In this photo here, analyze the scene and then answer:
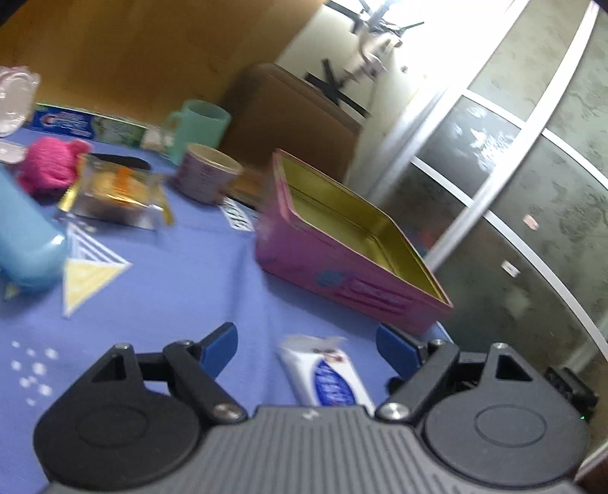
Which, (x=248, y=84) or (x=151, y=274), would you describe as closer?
(x=151, y=274)

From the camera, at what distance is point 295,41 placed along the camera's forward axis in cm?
42.4

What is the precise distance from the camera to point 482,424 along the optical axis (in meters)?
0.049

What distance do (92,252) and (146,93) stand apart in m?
0.353

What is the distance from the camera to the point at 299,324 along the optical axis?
0.263 metres

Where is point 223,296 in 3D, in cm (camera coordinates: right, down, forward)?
(-7.4, 2.9, 22.7)

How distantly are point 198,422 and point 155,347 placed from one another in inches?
4.85

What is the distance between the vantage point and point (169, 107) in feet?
1.313

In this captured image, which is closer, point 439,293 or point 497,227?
point 439,293

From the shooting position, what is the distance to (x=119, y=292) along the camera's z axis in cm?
16.3

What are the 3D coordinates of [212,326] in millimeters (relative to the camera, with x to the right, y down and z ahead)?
(-73, 48, 196)

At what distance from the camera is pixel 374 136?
0.722 meters

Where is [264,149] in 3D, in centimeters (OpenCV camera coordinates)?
(-9.5, -22.3, 53.2)

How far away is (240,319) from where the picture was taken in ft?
0.719

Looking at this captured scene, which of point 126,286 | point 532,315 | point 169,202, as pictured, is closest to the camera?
point 126,286

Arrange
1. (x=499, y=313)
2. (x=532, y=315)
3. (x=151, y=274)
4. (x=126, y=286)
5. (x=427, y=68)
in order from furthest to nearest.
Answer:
(x=427, y=68), (x=499, y=313), (x=532, y=315), (x=151, y=274), (x=126, y=286)

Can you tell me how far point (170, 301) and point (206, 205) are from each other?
0.181 m

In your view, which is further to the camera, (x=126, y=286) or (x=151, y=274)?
(x=151, y=274)

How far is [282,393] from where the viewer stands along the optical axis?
0.615 feet

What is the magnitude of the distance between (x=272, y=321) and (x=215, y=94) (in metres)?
0.429

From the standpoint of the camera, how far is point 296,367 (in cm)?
20.6

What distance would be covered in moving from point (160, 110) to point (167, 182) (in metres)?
0.196

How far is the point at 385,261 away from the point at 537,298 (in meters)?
0.362
